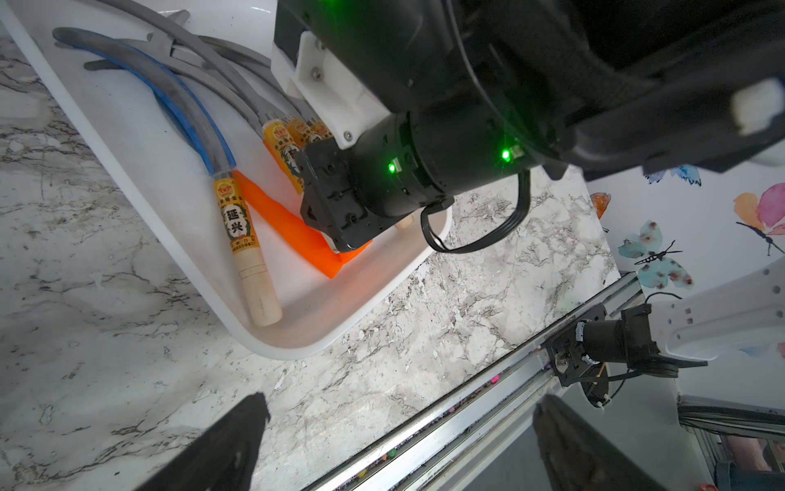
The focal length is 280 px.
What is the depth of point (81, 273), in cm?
20.9
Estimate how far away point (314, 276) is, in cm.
29.2
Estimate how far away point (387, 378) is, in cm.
30.7
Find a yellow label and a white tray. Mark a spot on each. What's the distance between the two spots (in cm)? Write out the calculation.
Yellow label: pixel (241, 232), depth ≈ 24.6 cm
White tray: pixel (156, 169), depth ≈ 24.7 cm
Gap across the image ≈ 9.4 cm
Depth gap = 24.7 - 24.6 = 0.1 cm
Distance = √(gap across the image² + depth gap²) = √(9.4² + 0.1²) = 9.4 cm
